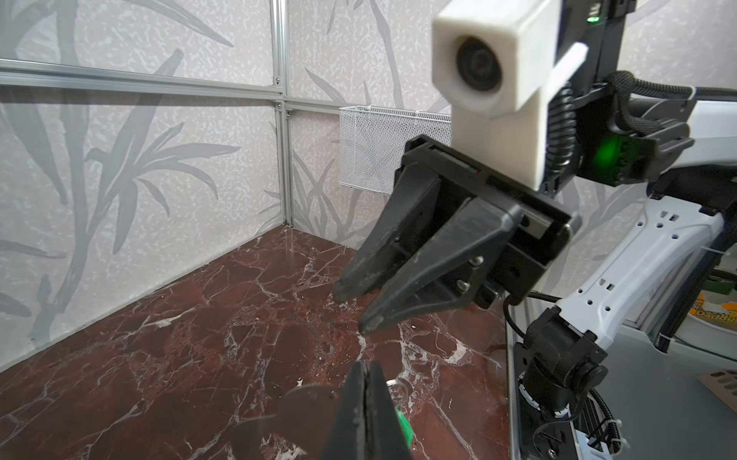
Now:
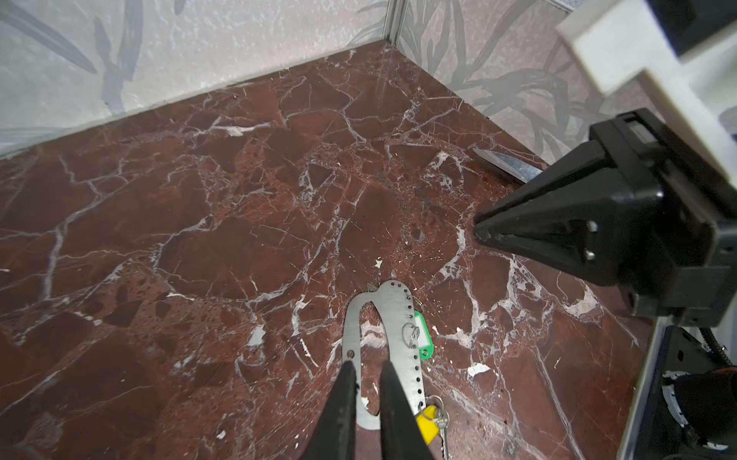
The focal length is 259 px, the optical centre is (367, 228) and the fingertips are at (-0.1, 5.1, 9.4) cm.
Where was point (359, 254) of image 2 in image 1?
[282, 382]
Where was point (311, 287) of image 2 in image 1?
[243, 425]
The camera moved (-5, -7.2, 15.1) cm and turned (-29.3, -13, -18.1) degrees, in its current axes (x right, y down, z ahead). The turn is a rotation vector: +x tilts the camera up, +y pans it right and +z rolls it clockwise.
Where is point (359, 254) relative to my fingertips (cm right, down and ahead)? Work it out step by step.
In image 1: (282, 382)
Lens distortion: small, but non-square pixels can throw off triangulation
Depth ≈ 33.6 cm
Right of the camera ≈ -1.1 cm
Down from the camera ≈ 3.1 cm
Offset = (right, down, depth) - fingertips = (-1.1, 3.1, 33.6) - (-0.1, 5.1, 9.4) = (-1.0, -2.0, 24.2) cm
Between the fingers? no
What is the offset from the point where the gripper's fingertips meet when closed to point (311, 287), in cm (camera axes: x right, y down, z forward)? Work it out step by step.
In image 1: (243, 425)
Lens distortion: small, but non-square pixels can throw off triangulation
Depth ≈ 30.4 cm
Right of the camera ≈ -6.6 cm
Down from the camera ≈ 6.5 cm
Offset = (right, down, depth) - fingertips = (-6.6, 6.5, 30.4) - (-0.1, 5.1, 9.4) = (-6.5, 1.4, 21.0) cm
Between the fingers? no
